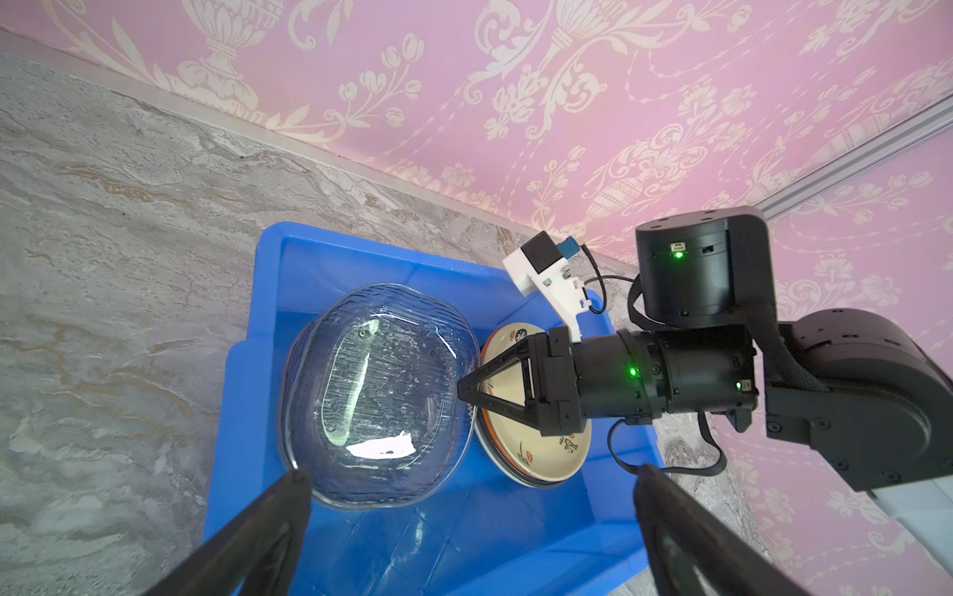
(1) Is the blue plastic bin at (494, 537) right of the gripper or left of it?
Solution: Right
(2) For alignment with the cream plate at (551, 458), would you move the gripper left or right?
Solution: Right
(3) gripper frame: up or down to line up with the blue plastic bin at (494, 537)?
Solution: Down
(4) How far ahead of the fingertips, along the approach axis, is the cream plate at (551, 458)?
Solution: Approximately 0.166 m
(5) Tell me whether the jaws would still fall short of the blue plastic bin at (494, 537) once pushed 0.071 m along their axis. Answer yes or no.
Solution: Yes
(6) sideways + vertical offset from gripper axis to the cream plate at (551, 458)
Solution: Right by 0.078 m; down by 0.201 m
